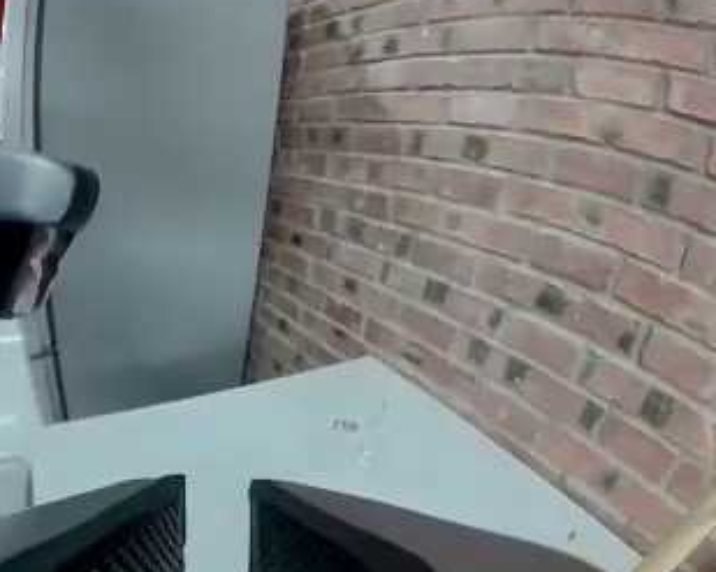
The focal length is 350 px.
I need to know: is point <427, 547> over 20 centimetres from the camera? Nope.
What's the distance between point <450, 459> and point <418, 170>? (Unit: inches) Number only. 18.1
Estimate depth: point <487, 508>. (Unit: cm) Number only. 42.5
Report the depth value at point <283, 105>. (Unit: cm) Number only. 83.2
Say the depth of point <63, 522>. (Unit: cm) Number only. 5.0
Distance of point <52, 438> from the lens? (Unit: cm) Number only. 27.4
